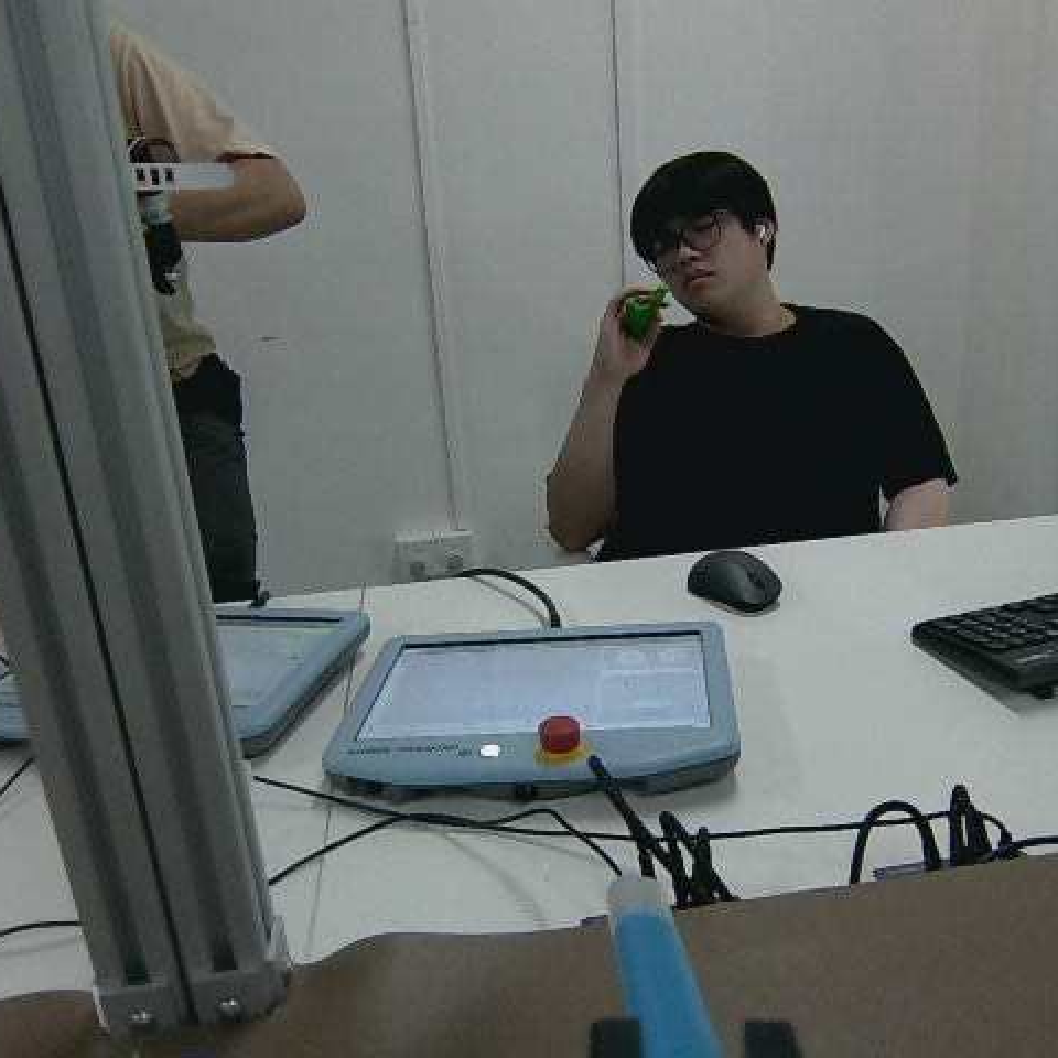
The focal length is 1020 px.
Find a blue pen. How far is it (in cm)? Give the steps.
Location: (660, 986)
Endpoints: (622, 984), (686, 961)
Size in pixels = sqrt((686 - 622)**2 + (984 - 961)**2) = 68 px
Actual size ~ 1.4 cm
Depth = focal length * actual size / size in pixels = 1020 * 1.4 / 68 = 21.0 cm
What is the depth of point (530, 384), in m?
2.336
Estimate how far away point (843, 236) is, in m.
2.339
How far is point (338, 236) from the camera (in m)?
2.159
